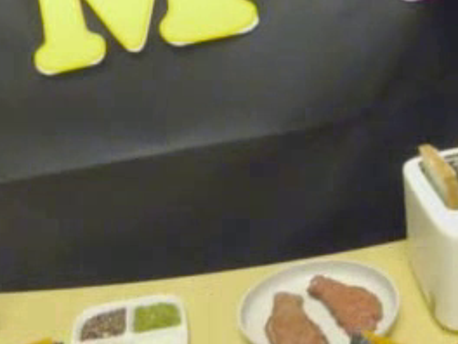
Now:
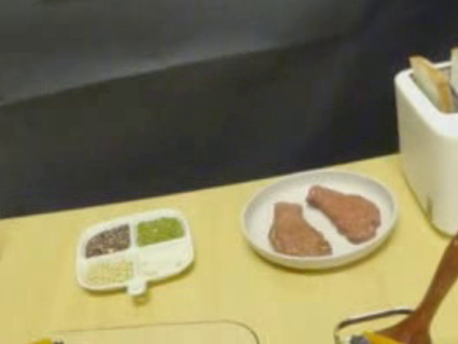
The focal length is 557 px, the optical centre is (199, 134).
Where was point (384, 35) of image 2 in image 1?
[396, 117]
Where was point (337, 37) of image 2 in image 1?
[347, 120]
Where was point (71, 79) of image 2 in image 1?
[74, 156]
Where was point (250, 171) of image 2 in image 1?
[252, 258]
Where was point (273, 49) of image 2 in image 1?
[280, 130]
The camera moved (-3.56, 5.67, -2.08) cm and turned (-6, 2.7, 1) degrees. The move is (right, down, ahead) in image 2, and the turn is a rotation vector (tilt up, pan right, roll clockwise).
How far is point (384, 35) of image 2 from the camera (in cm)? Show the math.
Match in image 1: (396, 117)
Lens distortion: too large to triangulate
Depth ≈ 89.9 cm
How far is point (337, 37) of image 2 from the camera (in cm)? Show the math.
Match in image 1: (347, 120)
Lens distortion: too large to triangulate
Depth ≈ 89.8 cm
